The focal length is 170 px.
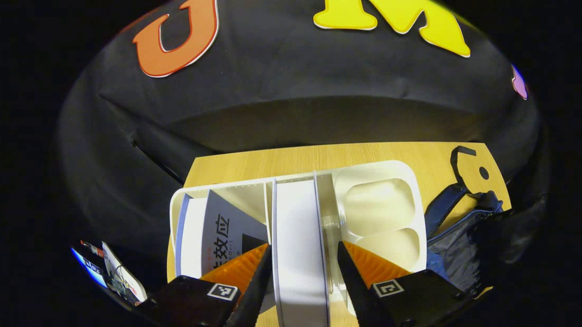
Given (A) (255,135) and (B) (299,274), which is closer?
(B) (299,274)

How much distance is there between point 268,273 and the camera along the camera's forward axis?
0.349ft

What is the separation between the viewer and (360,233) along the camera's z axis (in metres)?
0.15

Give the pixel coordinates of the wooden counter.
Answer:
(430, 159)

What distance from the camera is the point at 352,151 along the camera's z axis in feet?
1.36

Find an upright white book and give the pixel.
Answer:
[301, 256]

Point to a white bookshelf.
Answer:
(293,180)

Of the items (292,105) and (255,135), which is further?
(255,135)

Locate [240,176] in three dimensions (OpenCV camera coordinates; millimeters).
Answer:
(-140, 37, 439)

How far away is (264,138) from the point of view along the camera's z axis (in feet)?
1.45

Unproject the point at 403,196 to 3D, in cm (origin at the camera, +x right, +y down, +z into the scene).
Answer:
(13.6, 4.3, 16.5)

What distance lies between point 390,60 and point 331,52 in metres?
0.12

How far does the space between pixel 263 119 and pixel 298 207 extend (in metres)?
0.30

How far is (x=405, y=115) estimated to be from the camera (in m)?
0.31

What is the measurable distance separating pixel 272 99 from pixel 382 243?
0.35 meters

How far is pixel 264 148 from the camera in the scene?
1.591ft

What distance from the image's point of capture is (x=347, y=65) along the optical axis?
0.25 metres

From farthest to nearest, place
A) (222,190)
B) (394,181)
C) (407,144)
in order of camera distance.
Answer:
(407,144), (222,190), (394,181)

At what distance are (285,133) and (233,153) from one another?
7.49 inches

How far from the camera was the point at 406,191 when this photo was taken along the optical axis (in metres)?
0.17
